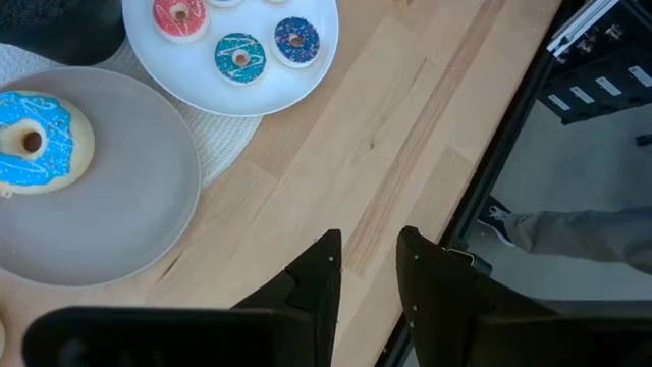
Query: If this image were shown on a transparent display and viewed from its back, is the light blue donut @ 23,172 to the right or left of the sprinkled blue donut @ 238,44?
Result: right
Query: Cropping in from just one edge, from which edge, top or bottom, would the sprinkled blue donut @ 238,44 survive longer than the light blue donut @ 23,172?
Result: bottom
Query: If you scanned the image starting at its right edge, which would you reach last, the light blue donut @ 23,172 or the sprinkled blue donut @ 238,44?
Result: the light blue donut
